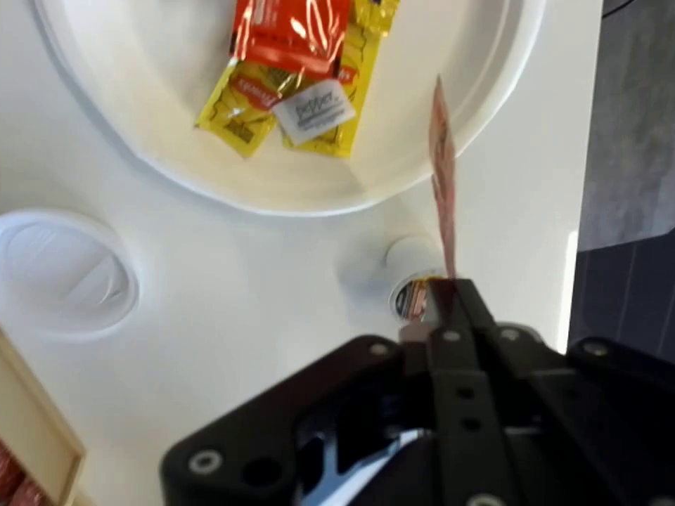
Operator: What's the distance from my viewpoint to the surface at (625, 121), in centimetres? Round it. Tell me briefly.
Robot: The surface at (625, 121) sits 122 cm from the camera.
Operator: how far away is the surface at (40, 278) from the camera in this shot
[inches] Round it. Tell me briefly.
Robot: The depth of the surface at (40, 278) is 12 in.
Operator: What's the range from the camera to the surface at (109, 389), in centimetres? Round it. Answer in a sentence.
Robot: The distance from the camera to the surface at (109, 389) is 38 cm.
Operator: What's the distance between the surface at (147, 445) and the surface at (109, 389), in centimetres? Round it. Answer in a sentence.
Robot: A straight line from the surface at (147, 445) to the surface at (109, 389) would be 7 cm long.
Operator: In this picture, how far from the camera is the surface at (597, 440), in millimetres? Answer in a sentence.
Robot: The estimated depth of the surface at (597, 440) from the camera is 83 mm.
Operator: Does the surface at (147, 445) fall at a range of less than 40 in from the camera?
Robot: Yes.
